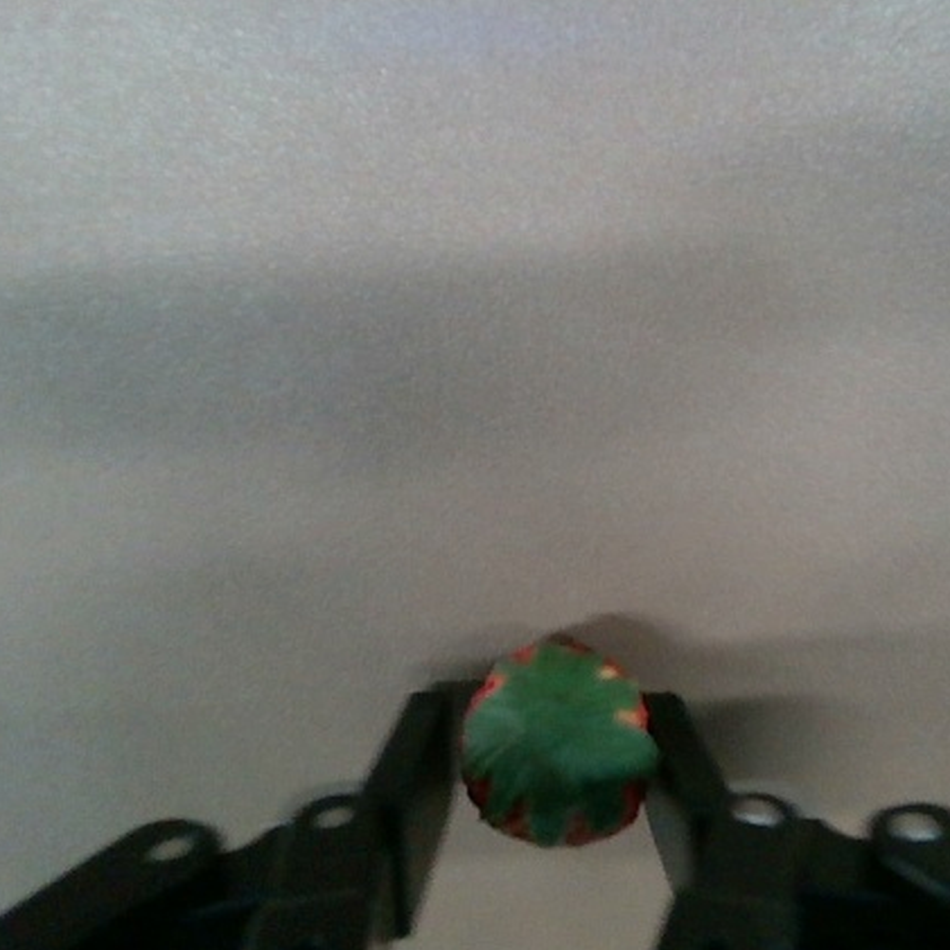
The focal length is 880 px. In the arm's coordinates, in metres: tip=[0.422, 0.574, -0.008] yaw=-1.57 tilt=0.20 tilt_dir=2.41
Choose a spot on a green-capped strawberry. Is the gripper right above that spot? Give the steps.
Green-capped strawberry: at (553, 741)
Spot straight below the gripper: (550, 734)
Error right in the picture ~ 0.007 m
Error up in the picture ~ 0.018 m
Picture right, in the arm's axes = (cos(yaw), sin(yaw)) = (cos(-1.57), sin(-1.57)) = (0.001, -1.000)
Picture up, in the arm's axes = (-sin(yaw), cos(yaw)) = (1.000, 0.001)
Move = error right * picture right + error up * picture up = 0.007 * (0.001, -1.000) + 0.018 * (1.000, 0.001) = (0.018, -0.007) m
Target = tip + move = (0.422, 0.574) + (0.018, -0.007) = (0.440, 0.567) m
Length of the move = sqrt(0.018**2 + (-0.007)**2) = 0.019 m
Lined up (within 0.02 m)? 0.019 < 0.02, so yes
